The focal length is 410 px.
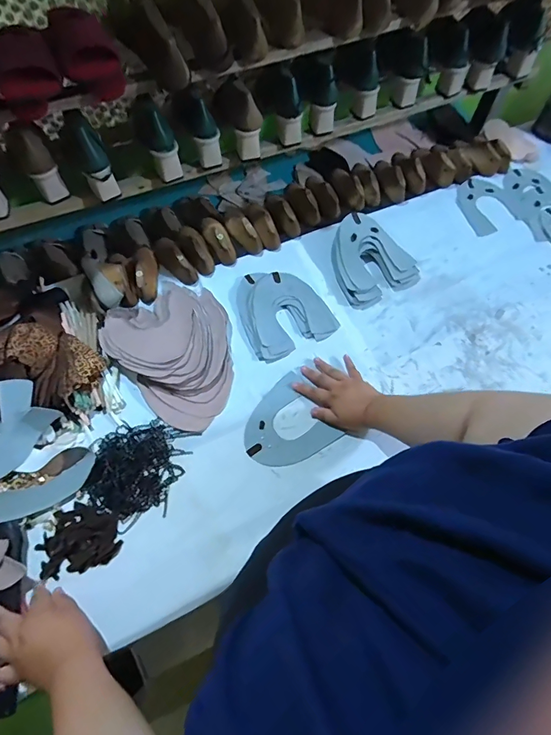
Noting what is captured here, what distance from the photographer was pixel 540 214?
962 mm

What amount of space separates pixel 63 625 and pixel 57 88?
0.749m

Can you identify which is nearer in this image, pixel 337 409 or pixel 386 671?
pixel 386 671

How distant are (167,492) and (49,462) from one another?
20.9 cm

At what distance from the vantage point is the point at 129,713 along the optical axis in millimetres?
426

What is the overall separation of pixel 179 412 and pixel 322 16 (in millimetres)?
775

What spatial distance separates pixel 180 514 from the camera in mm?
672

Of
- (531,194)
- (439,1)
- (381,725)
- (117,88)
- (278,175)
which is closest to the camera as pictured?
(381,725)

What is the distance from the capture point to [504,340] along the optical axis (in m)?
0.819

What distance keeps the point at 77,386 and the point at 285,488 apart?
0.404m

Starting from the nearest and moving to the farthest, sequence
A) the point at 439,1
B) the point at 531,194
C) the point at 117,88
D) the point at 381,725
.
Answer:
the point at 381,725 < the point at 117,88 < the point at 439,1 < the point at 531,194

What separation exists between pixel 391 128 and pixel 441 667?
1.548 metres

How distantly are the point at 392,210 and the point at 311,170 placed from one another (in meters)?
0.399

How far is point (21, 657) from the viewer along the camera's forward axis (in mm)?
498

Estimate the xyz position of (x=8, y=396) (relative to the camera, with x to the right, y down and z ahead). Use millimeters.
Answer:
(-446, 48, 677)

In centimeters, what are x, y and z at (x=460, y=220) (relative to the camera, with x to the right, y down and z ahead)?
(43.5, -34.6, 95.5)

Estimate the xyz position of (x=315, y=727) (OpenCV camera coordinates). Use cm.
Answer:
(1.9, 17.2, 19.4)

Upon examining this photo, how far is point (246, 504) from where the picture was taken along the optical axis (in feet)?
2.233

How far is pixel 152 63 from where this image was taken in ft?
2.263

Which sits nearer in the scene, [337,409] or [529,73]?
[337,409]

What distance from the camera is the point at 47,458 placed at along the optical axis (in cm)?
68.8

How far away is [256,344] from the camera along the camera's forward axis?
79.5 cm

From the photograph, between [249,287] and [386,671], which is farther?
[249,287]
